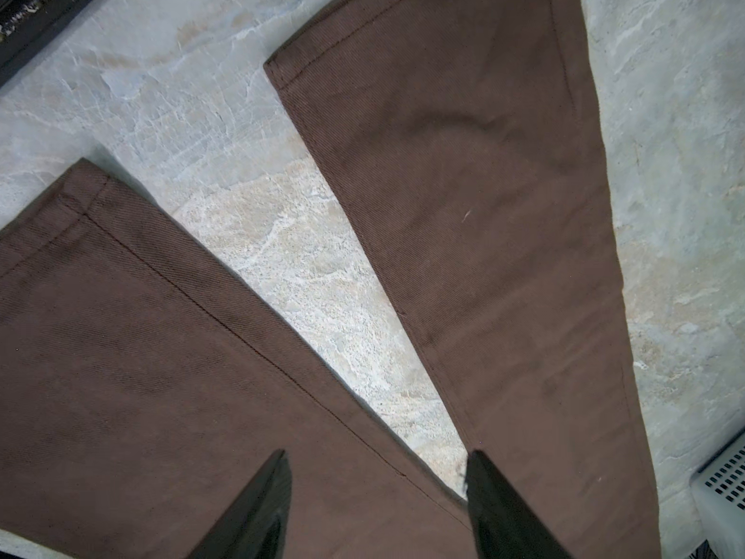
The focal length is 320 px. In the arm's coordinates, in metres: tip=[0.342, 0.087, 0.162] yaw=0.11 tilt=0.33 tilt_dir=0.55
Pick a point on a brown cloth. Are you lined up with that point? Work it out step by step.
Brown cloth: at (433, 85)
Going straight down, the gripper lands at: (311, 284)
Offset right in the image ≈ 0.088 m
Offset up in the image ≈ 0.125 m
Image right, in the arm's axes = (cos(yaw), sin(yaw)) = (cos(0.11), sin(0.11)) = (0.994, 0.110)
Image up, in the arm's axes = (-sin(yaw), cos(yaw)) = (-0.110, 0.994)
Move = offset right · image right + offset up · image up = 0.088 · (0.994, 0.110) + 0.125 · (-0.110, 0.994) = (0.074, 0.134) m
Goal = tip + move = (0.342, 0.087) + (0.074, 0.134) = (0.416, 0.221) m
Distance to move = √(0.074² + 0.134²) = 0.153 m
Lined up (within 0.02 m)? 0.153 ≥ 0.02, so no
